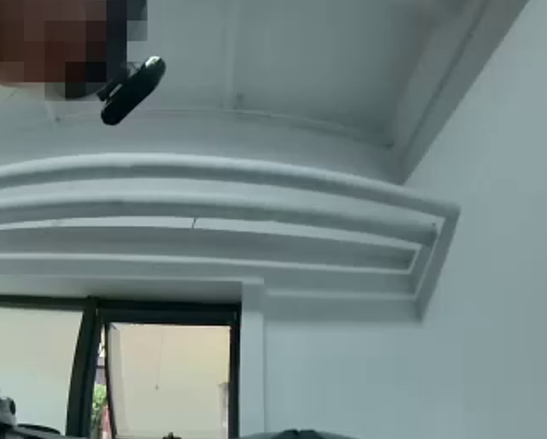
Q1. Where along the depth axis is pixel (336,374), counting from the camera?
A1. 104.7 centimetres

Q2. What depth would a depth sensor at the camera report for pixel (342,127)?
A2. 219.7 centimetres

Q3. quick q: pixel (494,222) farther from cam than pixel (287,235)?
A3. no

